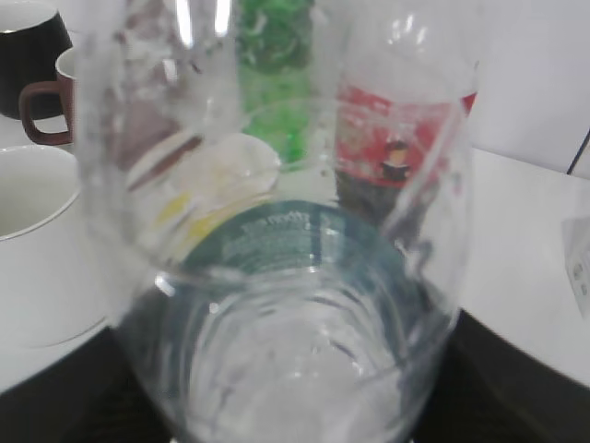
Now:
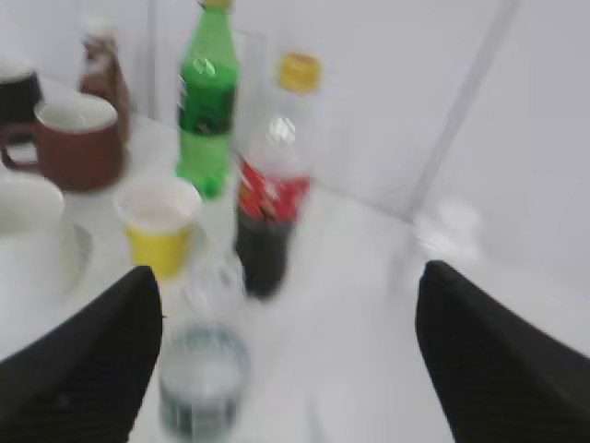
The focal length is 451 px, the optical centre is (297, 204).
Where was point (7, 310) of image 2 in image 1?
[22, 338]
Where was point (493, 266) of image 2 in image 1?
out of view
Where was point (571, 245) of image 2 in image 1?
out of view
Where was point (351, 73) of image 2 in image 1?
out of view
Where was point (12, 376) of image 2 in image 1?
on the gripper
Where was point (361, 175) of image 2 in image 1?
[501, 113]
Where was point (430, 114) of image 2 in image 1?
out of view
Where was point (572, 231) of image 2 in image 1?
out of view
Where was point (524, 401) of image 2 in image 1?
on the gripper
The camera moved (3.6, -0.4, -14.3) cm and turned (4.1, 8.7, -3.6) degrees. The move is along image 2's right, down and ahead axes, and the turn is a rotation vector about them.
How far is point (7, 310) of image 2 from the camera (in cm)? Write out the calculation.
In image 1: (22, 338)
Lens distortion: small
Corrected for the turn = (22, 338) rotated by (-4.1, -8.7, 3.6) degrees = (-102, 370)
Disparity in x = -102 - 7 = -109 px
Pixels from centre = -102 - 297 = -399 px
Depth = (focal length * move right - pixels from centre * move ahead) / disparity = (451 * 3.6 - (-399) * (-14.3)) / (-109) = (1623.6 - 5705.7) / (-109) = -4082.1 / (-109) = 37.5 cm
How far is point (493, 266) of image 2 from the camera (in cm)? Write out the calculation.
In image 1: out of view, so can't triangulate
Depth ~ 52.5 cm
